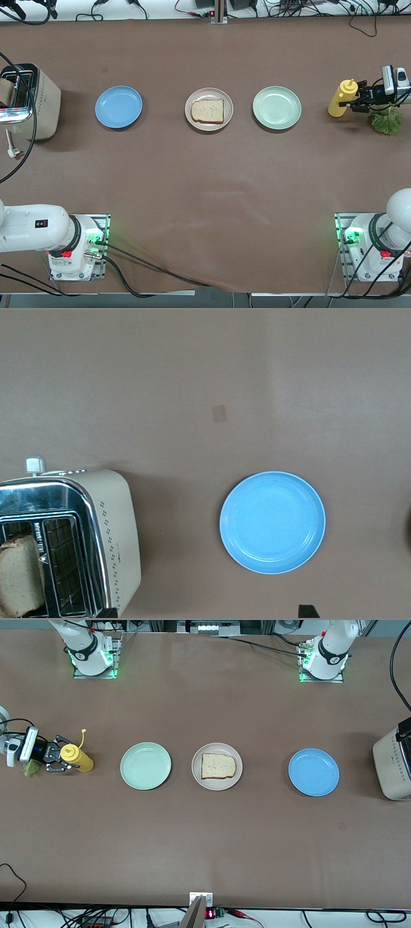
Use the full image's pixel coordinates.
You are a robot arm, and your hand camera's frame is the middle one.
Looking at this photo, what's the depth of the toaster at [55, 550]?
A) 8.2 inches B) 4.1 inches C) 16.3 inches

C

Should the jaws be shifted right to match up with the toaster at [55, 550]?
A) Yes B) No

B

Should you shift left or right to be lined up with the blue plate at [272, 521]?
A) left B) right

B

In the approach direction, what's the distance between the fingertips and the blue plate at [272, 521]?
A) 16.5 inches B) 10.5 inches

A

